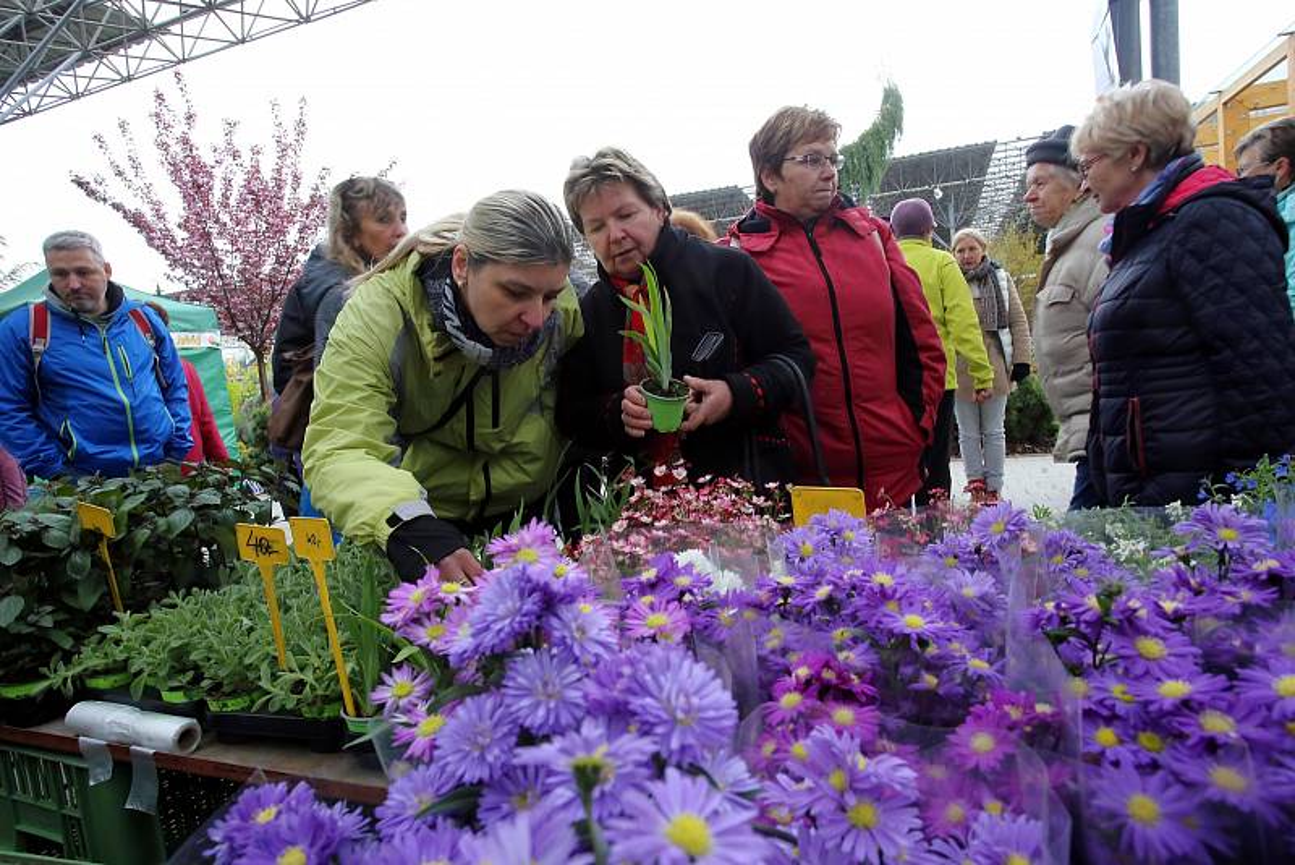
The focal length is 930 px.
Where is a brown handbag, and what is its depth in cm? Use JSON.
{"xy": [293, 402], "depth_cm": 243.5}
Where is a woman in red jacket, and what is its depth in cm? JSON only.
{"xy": [845, 311], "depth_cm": 206.5}
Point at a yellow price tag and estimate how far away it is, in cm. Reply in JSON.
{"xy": [318, 554], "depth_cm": 119.9}
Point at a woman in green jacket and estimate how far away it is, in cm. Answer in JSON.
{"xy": [445, 386], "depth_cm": 163.5}
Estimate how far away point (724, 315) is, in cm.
178.8
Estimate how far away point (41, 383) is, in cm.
271.4
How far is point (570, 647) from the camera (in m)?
0.715
